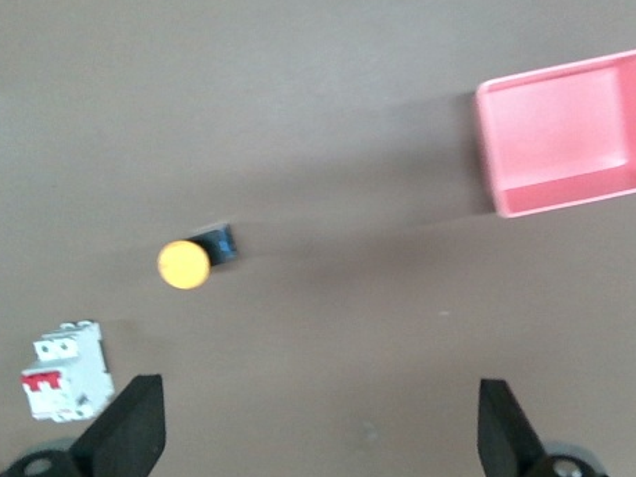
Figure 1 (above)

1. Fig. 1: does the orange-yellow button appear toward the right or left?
left
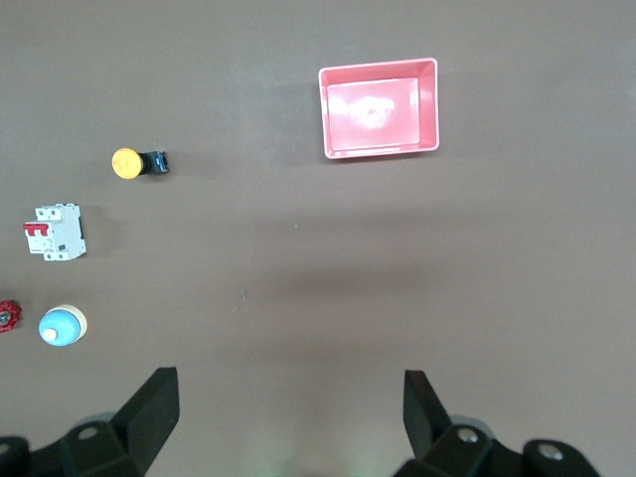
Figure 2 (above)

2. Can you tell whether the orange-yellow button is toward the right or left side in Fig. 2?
left
